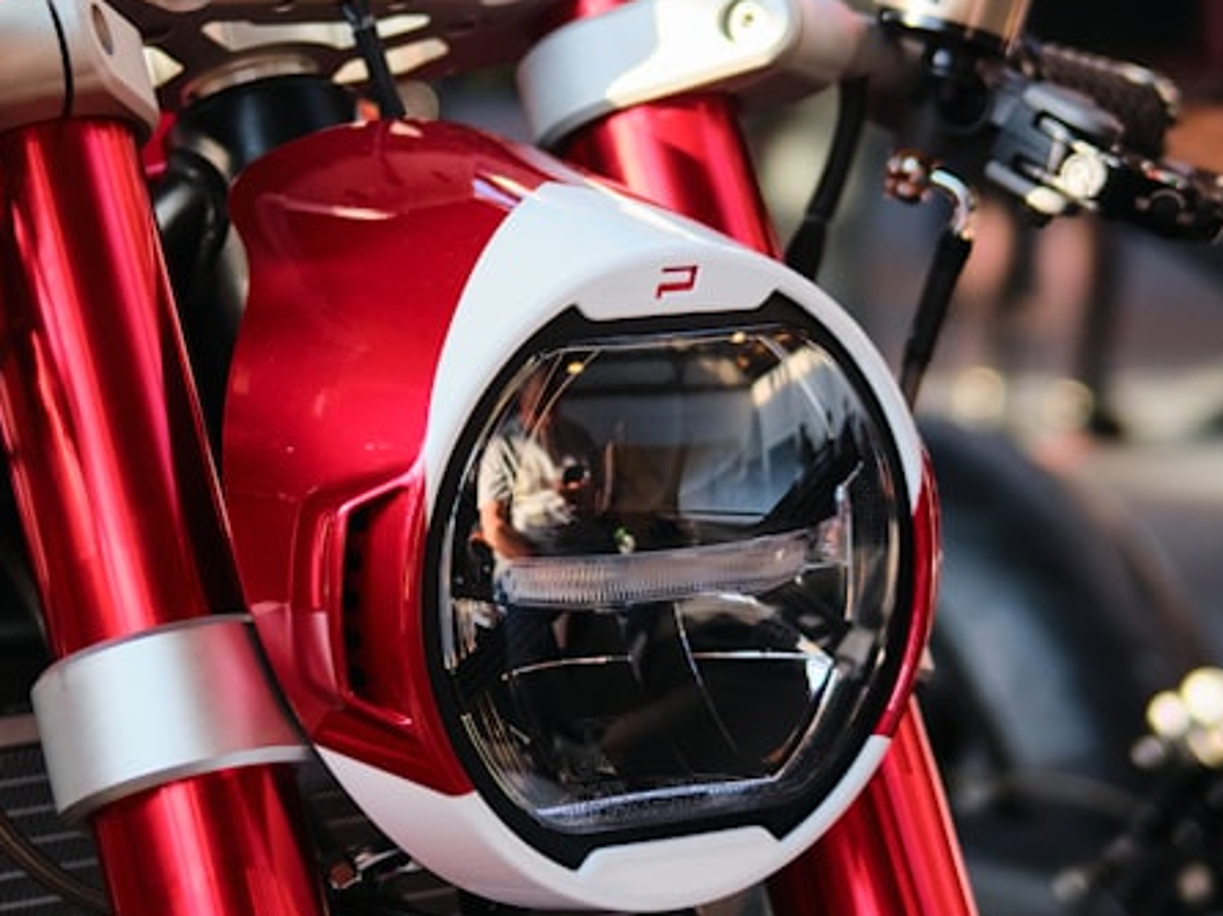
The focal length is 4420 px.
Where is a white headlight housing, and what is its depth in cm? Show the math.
Position in the image: (566, 519)
Edges: (308, 141), (791, 854)
Size in pixels = sqrt((791 - 308)^2 + (854 - 141)^2) = 861 px
Real size: about 21.5 cm
Distance from the camera = focal length * real size / size in pixels = 4420 * 21.5 / 861 = 110.4 cm
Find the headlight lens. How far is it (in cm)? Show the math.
Position in the image: (664, 577)
Edges: (555, 857), (780, 308)
Size in pixels = sqrt((780 - 555)^2 + (857 - 308)^2) = 593 px
Real size: about 14.8 cm
Distance from the camera = focal length * real size / size in pixels = 4420 * 14.8 / 593 = 110.3 cm
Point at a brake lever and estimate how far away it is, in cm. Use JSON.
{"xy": [1166, 190], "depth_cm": 128.0}
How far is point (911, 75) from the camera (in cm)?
132.3
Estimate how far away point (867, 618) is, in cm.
112.4
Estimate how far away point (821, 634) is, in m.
1.124
